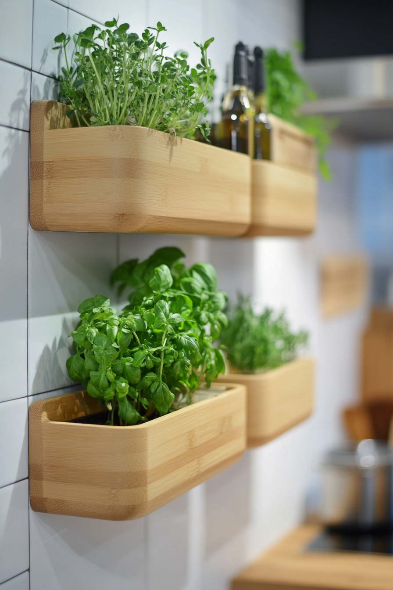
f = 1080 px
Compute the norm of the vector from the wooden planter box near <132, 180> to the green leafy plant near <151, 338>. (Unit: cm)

It's about 18.6 cm.

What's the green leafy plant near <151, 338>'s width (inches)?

8.4 in or so.

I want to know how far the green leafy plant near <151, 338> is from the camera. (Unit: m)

About 1.241 m from the camera.

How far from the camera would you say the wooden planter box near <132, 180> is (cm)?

Depth: 118.1 cm.

